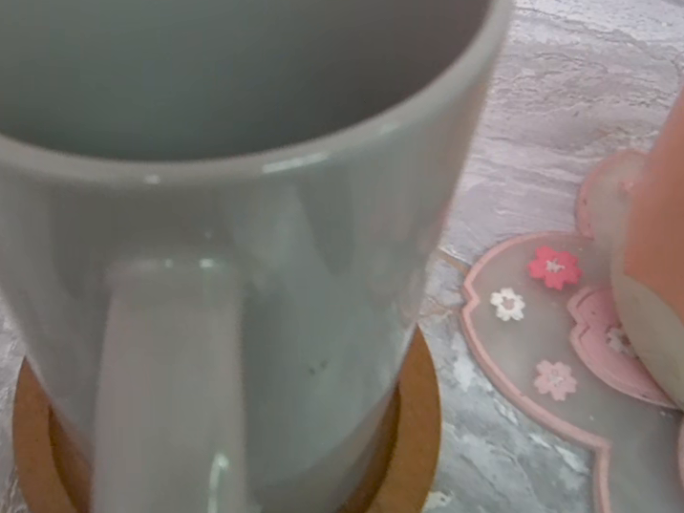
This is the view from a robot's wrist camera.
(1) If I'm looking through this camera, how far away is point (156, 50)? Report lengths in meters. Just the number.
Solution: 0.122
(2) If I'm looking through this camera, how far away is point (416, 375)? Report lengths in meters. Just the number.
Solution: 0.175
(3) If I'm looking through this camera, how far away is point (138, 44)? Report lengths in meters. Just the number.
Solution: 0.119
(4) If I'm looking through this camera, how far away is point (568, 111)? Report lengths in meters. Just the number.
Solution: 0.260
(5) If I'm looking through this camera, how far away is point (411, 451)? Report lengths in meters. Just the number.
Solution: 0.163
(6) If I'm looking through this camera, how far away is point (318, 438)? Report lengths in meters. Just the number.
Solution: 0.109
